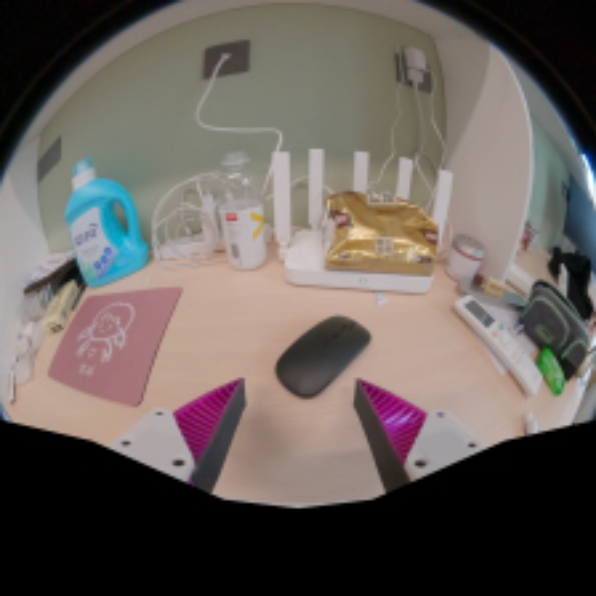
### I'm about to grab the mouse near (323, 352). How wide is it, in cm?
5.4 centimetres

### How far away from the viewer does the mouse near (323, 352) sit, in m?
0.221 metres

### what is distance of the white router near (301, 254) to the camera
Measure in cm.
34.6 centimetres

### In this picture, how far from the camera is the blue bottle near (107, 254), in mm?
331 millimetres

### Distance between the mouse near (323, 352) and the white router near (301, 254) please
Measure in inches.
6.8 inches

